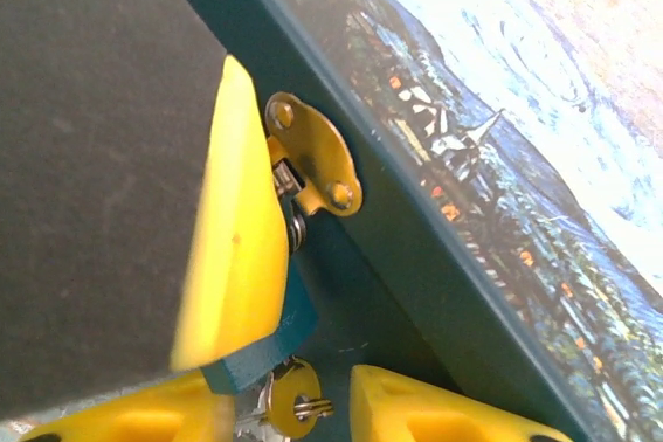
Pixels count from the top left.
how far r the fingers from the small round-headed metal key at (295, 407)
Give it in centimeters.
=> 0.6 centimeters.
